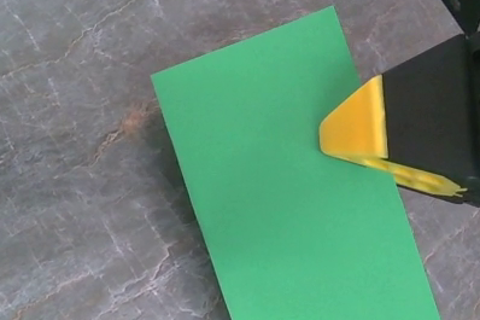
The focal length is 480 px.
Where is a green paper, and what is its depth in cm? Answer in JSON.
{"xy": [306, 230], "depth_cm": 22.2}
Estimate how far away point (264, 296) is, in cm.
22.4
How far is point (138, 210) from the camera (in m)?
0.252
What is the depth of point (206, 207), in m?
0.226
